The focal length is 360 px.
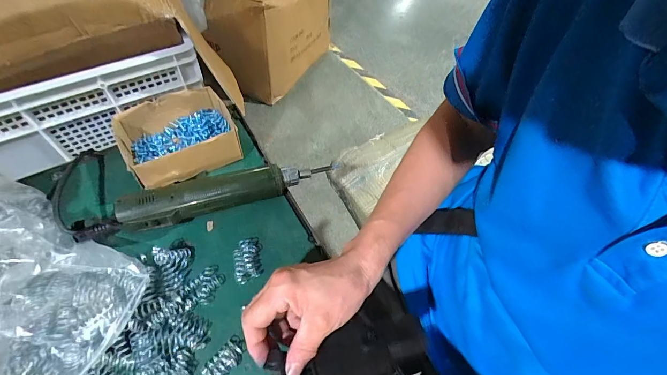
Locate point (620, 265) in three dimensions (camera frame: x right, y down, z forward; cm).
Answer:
(16.9, 4.6, 20.9)

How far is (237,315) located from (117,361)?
0.364ft

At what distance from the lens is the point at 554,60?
9.09 inches

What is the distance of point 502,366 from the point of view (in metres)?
0.345

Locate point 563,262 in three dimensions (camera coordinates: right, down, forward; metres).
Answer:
(0.160, 0.052, 0.246)

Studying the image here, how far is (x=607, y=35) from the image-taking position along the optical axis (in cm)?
19.4

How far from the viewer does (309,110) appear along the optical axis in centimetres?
144.0

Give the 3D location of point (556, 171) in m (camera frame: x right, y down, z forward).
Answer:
(0.150, -0.011, 0.238)

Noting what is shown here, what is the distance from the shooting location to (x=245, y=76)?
135.5cm

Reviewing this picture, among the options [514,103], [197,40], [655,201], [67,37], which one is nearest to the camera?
[655,201]

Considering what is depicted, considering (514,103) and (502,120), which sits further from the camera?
(502,120)

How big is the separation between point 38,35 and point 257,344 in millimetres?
664

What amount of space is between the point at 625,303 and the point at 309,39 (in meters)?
1.437

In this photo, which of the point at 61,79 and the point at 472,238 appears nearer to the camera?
the point at 472,238

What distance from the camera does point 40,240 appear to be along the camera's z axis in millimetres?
345

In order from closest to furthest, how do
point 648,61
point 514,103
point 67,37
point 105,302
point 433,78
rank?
point 648,61, point 514,103, point 105,302, point 67,37, point 433,78

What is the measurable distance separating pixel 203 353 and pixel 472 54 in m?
0.376

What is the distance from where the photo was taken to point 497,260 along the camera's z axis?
0.311m

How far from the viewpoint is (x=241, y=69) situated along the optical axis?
132.9 centimetres

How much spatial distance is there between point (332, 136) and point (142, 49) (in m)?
0.808

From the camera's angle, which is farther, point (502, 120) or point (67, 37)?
point (67, 37)

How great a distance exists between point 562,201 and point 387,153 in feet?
1.448

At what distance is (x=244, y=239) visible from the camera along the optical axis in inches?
16.18
